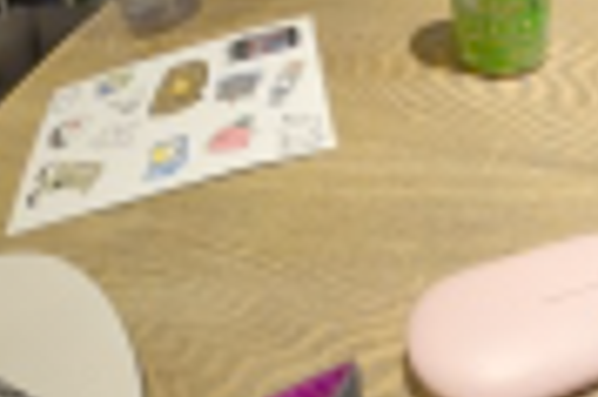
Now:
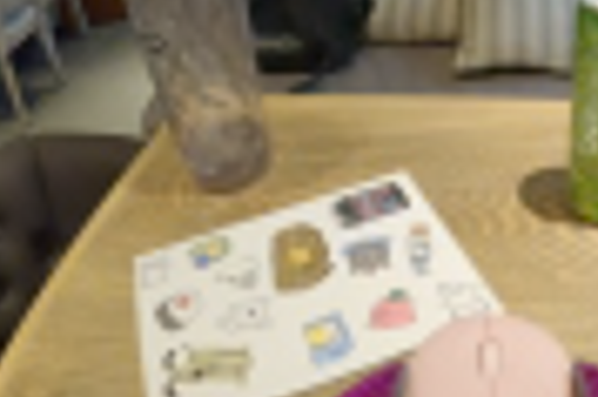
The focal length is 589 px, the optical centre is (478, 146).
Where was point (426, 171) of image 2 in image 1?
[330, 17]
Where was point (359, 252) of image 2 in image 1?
[231, 84]
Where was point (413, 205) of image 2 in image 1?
[300, 45]
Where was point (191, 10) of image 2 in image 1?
out of view
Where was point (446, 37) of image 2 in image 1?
out of view
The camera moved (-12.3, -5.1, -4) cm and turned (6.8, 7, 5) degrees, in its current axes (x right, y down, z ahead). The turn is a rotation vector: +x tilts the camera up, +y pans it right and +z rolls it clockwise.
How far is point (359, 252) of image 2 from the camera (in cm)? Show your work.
Match in image 1: (231, 84)
Lens distortion: too large to triangulate
Depth by eye ~ 36.9 cm
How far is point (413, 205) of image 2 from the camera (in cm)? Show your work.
Match in image 1: (300, 45)
Lens distortion: too large to triangulate
Depth by eye ~ 40.7 cm
